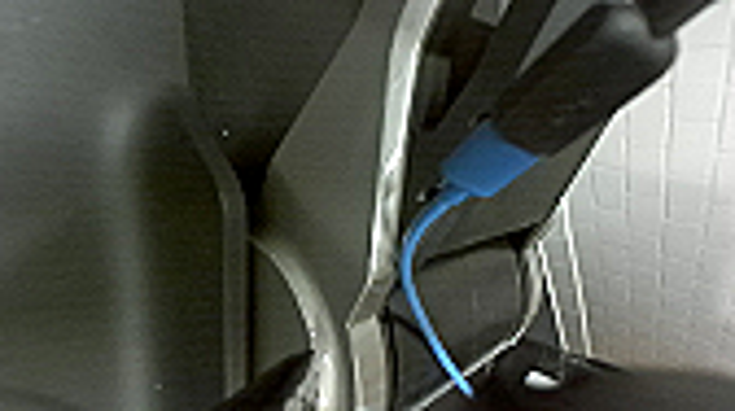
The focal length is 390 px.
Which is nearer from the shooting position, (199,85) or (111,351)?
(111,351)

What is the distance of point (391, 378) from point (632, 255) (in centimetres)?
128.4

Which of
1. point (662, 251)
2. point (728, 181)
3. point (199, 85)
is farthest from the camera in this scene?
point (662, 251)

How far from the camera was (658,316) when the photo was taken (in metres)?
1.31

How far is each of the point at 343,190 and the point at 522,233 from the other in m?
0.14

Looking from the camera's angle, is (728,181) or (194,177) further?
(728,181)

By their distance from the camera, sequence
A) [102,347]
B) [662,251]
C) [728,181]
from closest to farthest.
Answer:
[102,347]
[728,181]
[662,251]

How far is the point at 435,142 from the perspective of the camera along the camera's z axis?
0.14 metres

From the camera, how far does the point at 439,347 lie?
16.5cm

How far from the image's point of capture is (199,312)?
171 millimetres

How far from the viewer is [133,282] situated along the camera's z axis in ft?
0.57

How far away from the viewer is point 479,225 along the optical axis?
168mm

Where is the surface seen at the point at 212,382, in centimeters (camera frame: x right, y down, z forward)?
(-6.7, 7.5, 17.5)

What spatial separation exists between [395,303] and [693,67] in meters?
0.88

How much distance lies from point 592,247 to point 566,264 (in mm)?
158

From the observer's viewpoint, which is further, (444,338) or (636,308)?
(636,308)

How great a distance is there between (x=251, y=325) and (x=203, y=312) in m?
0.02

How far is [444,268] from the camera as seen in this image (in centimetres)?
18.9

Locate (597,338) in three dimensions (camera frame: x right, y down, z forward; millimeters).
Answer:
(982, 515, 1631)

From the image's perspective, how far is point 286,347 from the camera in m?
0.16

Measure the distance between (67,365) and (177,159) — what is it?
96 millimetres

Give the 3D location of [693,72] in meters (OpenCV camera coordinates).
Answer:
(0.617, -0.268, 0.726)

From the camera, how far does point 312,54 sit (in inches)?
10.87
